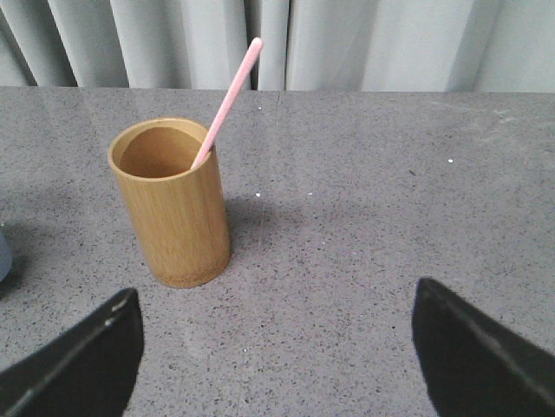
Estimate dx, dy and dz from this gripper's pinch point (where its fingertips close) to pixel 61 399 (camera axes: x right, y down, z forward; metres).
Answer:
(-0.040, 0.003, -0.042)

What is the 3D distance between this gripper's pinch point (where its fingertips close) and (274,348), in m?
0.241

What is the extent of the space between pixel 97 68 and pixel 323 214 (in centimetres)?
44.7

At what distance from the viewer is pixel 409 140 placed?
0.544 metres

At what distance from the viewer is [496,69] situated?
653 mm

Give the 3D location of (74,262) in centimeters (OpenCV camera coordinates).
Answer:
(-19.0, 6.1, 40.9)

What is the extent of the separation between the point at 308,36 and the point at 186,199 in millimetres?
375

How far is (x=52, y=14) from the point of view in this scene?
627 millimetres

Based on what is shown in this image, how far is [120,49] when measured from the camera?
65.7 cm

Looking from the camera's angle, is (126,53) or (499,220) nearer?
(499,220)

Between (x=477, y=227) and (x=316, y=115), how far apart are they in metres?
0.259

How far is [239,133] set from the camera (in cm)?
56.3

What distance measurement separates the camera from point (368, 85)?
26.49 inches

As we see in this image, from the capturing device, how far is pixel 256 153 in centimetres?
53.1

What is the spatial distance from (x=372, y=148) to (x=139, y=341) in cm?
46.1

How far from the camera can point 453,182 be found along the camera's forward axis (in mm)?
482

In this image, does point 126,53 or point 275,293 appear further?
point 126,53

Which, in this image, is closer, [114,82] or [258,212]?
[258,212]

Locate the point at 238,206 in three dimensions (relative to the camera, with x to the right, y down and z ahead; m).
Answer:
(-0.040, 0.009, 0.462)

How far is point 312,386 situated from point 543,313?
205 mm

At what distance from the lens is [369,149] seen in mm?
530

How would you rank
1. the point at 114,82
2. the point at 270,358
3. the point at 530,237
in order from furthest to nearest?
the point at 114,82 → the point at 530,237 → the point at 270,358

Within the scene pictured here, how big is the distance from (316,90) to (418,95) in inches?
5.82

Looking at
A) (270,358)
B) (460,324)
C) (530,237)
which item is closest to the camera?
(460,324)

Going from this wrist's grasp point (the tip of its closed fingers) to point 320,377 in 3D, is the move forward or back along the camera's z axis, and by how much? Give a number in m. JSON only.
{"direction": "forward", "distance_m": 0.207}

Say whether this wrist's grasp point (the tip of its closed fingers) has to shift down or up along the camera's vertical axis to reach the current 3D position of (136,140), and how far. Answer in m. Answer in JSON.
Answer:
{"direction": "up", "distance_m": 0.078}

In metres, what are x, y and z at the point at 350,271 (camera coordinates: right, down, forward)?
(0.070, 0.067, 0.395)
